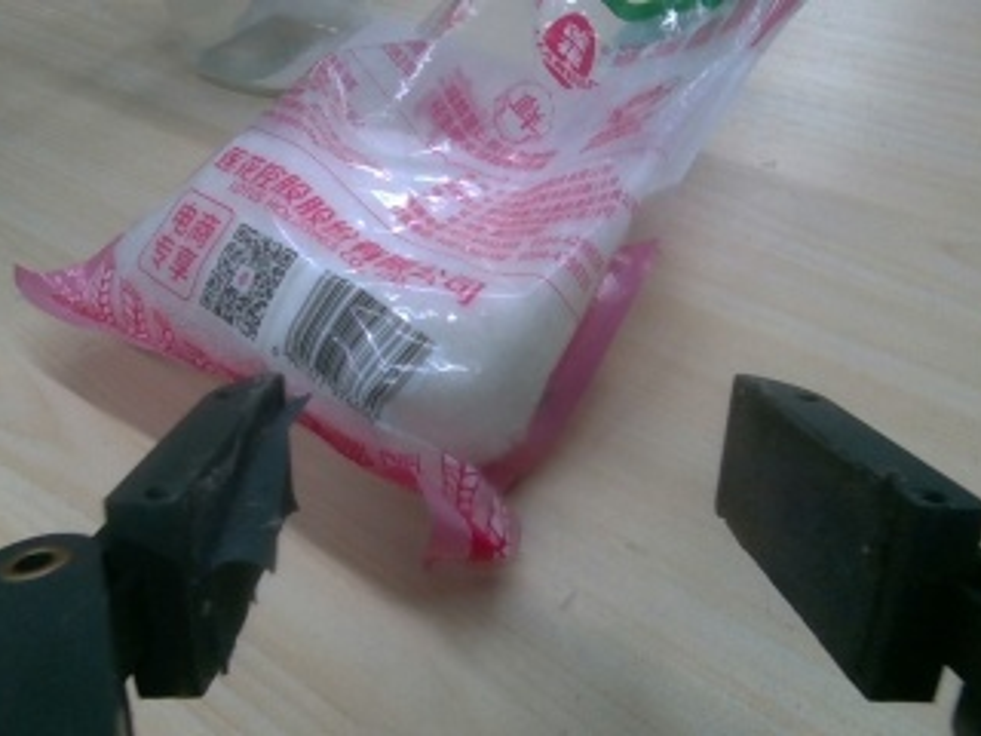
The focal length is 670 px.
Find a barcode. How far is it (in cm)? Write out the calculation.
Position in the image: (357, 345)
Edge pixels: (325, 383), (384, 304)
Apparent span = √((384 - 325)² + (383 - 304)²) = 99 px
Real span ≈ 2.0 cm
Depth = focal length · real span / apparent span = 670 · 2.0 / 99 = 13.5 cm
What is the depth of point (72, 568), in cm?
6.2
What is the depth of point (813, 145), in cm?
23.4
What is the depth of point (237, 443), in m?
0.080
